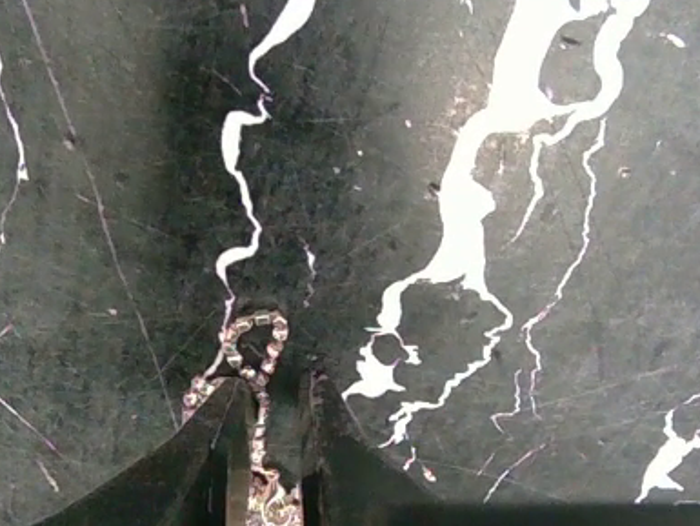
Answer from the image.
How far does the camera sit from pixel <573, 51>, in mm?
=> 117 millimetres
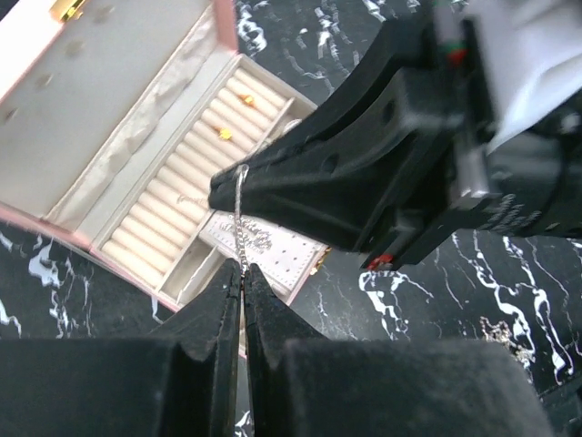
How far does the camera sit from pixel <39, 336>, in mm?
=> 365 millimetres
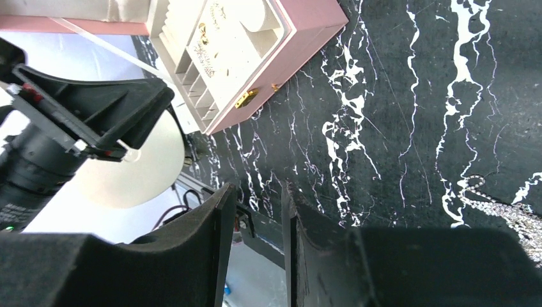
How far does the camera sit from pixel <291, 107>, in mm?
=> 368 millimetres
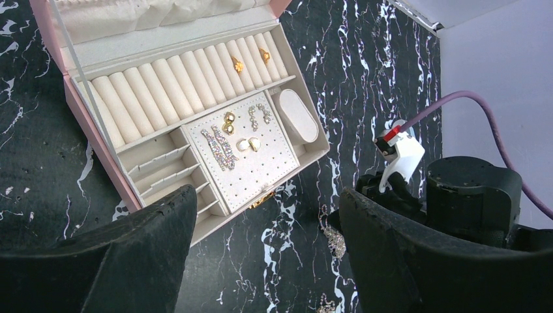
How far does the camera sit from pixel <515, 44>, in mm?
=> 649 millimetres
